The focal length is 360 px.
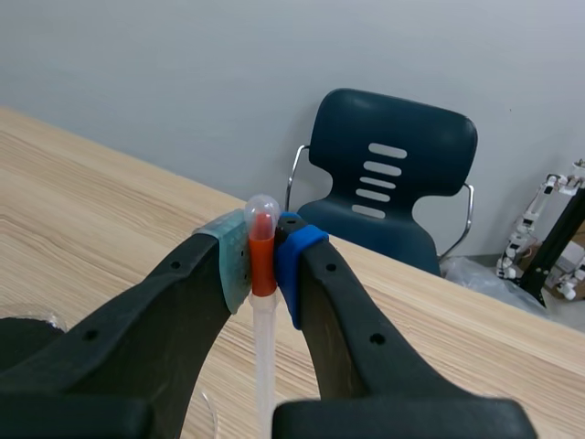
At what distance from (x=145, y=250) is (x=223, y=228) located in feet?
1.10

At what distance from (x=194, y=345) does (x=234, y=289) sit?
0.069ft

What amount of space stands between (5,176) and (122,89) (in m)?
0.54

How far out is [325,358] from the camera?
79 mm

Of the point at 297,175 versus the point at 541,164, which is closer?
the point at 297,175

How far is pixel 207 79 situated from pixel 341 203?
20.60 inches

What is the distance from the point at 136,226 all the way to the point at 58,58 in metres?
0.69

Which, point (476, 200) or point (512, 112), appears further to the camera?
point (476, 200)

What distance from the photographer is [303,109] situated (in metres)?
1.06

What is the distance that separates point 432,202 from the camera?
4.681 ft

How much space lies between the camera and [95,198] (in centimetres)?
46.4

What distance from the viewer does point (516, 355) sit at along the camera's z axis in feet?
1.20

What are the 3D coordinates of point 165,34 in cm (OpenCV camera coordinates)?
(-32.4, -44.9, 86.7)

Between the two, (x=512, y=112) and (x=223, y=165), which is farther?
(x=512, y=112)

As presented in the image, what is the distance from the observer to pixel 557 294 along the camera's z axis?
1665 mm

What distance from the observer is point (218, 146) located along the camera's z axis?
3.548 ft

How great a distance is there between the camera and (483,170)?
136.8 centimetres

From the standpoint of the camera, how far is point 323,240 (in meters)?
0.10

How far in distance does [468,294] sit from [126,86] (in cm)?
93.0

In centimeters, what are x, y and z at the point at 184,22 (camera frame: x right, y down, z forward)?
(-27.6, -47.3, 85.7)

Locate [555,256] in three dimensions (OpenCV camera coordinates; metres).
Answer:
(1.094, 0.166, 1.503)

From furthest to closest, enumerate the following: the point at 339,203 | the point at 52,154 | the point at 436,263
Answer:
1. the point at 339,203
2. the point at 436,263
3. the point at 52,154

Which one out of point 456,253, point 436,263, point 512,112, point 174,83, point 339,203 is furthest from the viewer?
point 456,253
